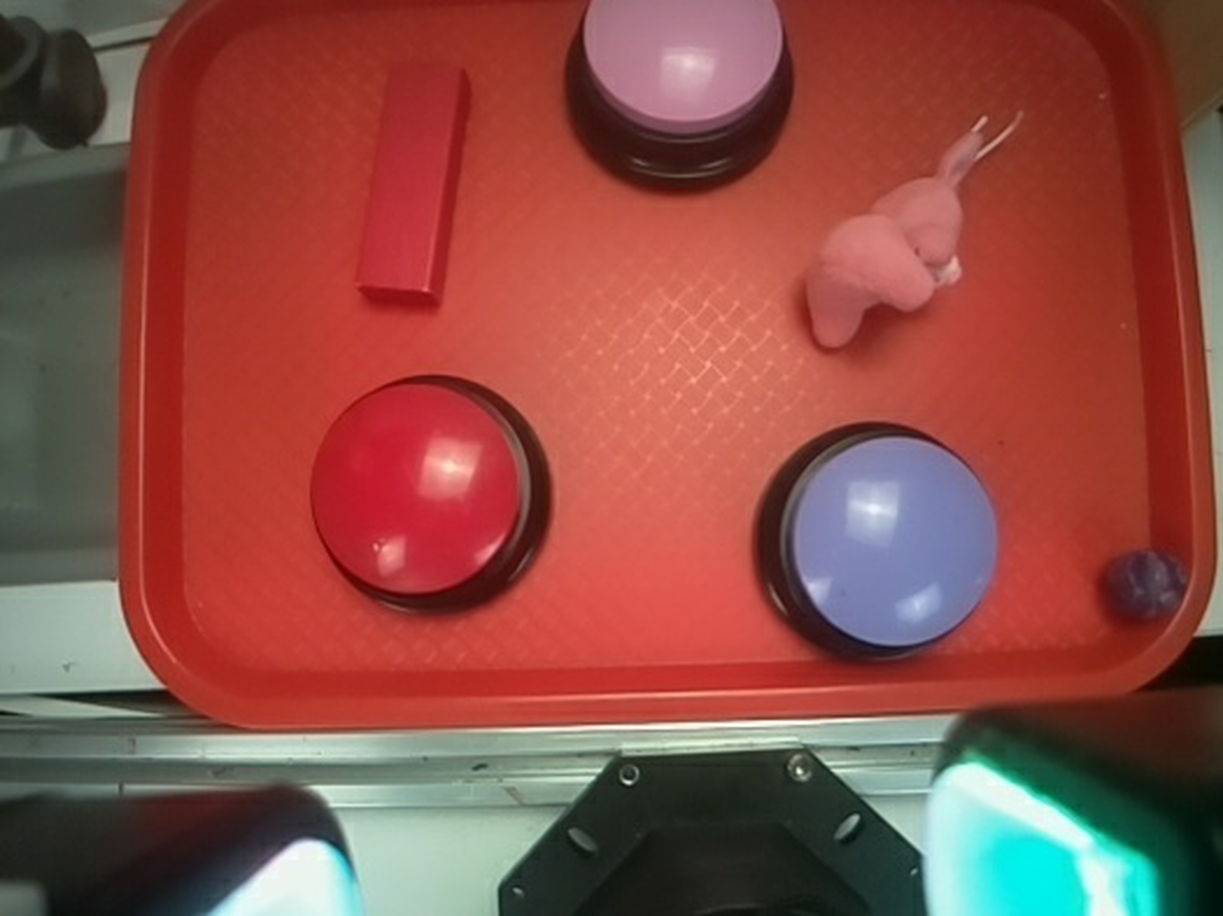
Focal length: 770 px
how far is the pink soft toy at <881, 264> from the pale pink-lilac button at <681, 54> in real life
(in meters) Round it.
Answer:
Approximately 0.10 m.
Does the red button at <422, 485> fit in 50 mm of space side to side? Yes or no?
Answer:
No.
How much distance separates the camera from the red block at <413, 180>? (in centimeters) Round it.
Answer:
I'd say 28 cm.
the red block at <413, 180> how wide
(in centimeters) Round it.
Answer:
3 cm, roughly.
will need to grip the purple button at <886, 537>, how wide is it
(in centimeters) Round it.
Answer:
Something like 7 cm.
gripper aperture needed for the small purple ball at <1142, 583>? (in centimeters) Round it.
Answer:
Just about 3 cm.
